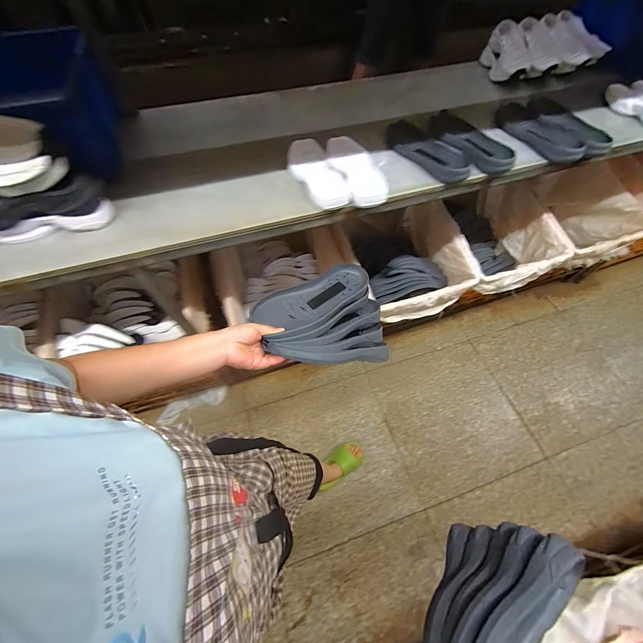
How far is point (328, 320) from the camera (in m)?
0.514
